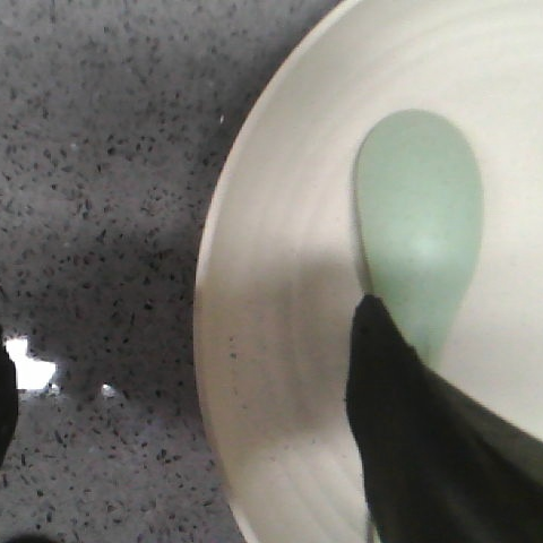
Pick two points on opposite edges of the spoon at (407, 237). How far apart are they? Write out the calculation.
Real size ≈ 3.6 cm
Edge pixels: (358, 237), (481, 237)
Apparent size = 481 − 358 = 123 px
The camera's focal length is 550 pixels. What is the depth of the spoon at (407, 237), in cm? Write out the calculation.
Distance from the camera = focal length × real size / apparent size = 550 × 3.6 / 123 = 16.1 cm
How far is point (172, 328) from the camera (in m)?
0.171
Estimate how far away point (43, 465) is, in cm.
16.9
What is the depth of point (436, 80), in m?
0.171
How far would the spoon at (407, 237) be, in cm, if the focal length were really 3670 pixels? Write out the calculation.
Distance from the camera = focal length × real size / apparent size = 3670 × 3.6 / 123 = 107.4 cm
